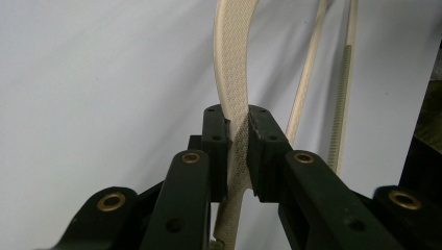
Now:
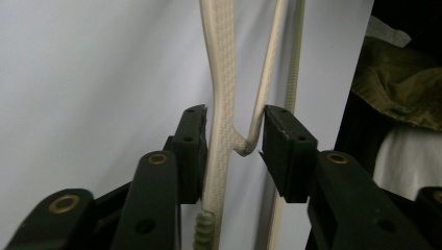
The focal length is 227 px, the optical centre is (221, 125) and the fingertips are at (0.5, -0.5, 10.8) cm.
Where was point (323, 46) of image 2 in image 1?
[377, 92]
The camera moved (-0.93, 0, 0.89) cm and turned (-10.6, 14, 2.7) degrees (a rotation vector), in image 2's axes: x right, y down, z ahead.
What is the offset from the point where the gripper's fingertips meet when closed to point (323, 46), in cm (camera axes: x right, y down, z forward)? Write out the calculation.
Same point in image 1: (377, 92)
Lens distortion: small
Without the rotation = (377, 92) rotated by (10.6, -14, -2.7) degrees = (308, 49)
Disparity in x = 308 - 323 = -15 px
Pixels from centre = 308 - 221 = 87 px
Depth = (focal length · move right - pixels from centre · move ahead) / disparity = (227 · (-0.93) - 87 · 0.89) / (-15) = (-211.11 - 77.43) / (-15) = -288.54 / (-15) = 19.2 cm
Right of the camera = (x - centre x) · depth / focal length = (323 - 221) · 19.2 / 227 = 8.6 cm
Down from the camera = (y - centre y) · depth / focal length = (46 - 125) · 19.2 / 227 = -6.7 cm
From the fingertips = (right, down, depth) - fingertips = (8.6, -6.7, 19.2) - (0.5, -0.5, 10.8) = (8.1, -6.2, 8.4) cm
Between the fingers? no
